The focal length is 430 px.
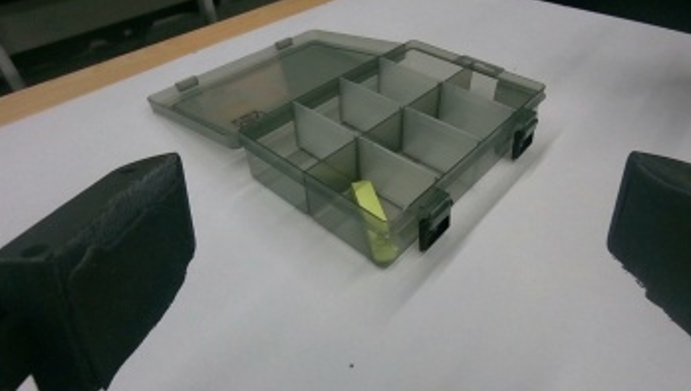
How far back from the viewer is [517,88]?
0.34 m

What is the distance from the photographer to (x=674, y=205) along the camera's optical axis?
0.07 m

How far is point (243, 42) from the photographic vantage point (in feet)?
1.61

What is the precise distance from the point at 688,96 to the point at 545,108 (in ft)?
0.48

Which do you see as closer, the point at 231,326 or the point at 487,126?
the point at 231,326

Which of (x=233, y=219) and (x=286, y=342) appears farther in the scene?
(x=233, y=219)

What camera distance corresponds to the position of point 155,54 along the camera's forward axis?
1.656 ft

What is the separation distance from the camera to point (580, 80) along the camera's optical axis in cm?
41.2

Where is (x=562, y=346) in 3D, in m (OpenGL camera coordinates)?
(0.110, -0.076, -0.213)

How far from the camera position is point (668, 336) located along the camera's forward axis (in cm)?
21.4

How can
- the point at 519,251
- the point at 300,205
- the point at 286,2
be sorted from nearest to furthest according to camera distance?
the point at 519,251 < the point at 300,205 < the point at 286,2

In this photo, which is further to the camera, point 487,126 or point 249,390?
point 487,126

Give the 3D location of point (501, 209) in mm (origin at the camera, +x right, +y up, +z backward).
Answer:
(105, -9, -285)

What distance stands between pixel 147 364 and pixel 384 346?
0.380 ft

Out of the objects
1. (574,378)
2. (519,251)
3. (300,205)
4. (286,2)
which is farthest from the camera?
(286,2)

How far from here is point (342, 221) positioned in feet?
0.86

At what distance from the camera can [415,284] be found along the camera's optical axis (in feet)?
0.80

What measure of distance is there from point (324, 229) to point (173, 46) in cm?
37.6

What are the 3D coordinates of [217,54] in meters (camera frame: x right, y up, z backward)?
(-0.138, 0.153, -0.469)

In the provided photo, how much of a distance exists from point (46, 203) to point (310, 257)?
190 millimetres

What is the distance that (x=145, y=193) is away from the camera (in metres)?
0.07

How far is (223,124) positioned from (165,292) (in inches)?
10.84

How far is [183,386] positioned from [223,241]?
90 millimetres
